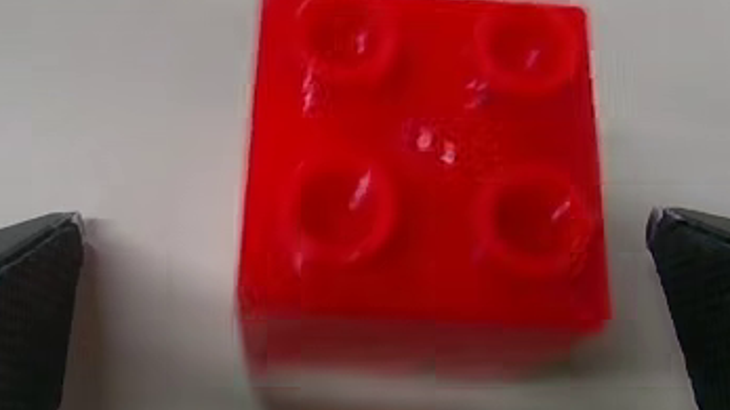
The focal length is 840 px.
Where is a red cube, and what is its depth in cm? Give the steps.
Position in the image: (423, 223)
Edges: (250, 177), (601, 181)
Size in pixels = √((601 − 250)² + (181 − 177)²) = 351 px
Actual size ≈ 3.3 cm
Distance from the camera = focal length × actual size / size in pixels = 840 × 3.3 / 351 = 7.9 cm
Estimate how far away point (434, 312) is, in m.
0.073
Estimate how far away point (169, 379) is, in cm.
9.6
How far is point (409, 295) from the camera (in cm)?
7.3
